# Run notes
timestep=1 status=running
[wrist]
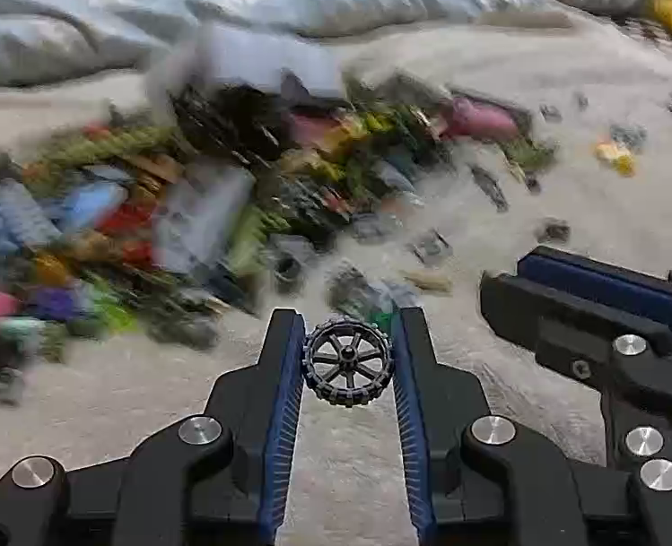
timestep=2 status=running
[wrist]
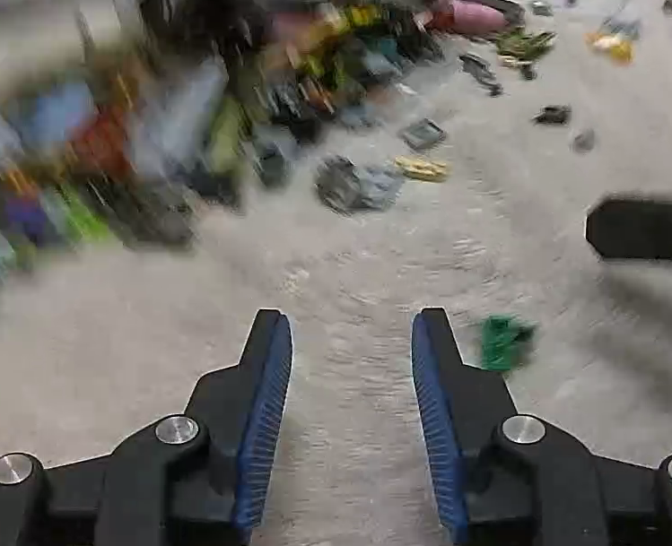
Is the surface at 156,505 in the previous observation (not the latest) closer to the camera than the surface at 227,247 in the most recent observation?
yes
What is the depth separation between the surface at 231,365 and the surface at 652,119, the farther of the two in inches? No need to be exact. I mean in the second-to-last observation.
8 inches
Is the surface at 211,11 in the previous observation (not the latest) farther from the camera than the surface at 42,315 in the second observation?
yes
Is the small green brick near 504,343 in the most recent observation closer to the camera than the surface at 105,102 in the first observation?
yes
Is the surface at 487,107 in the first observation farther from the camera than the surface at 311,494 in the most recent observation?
yes
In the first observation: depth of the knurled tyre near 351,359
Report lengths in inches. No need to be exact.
5 inches
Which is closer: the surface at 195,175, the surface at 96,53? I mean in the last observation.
the surface at 195,175
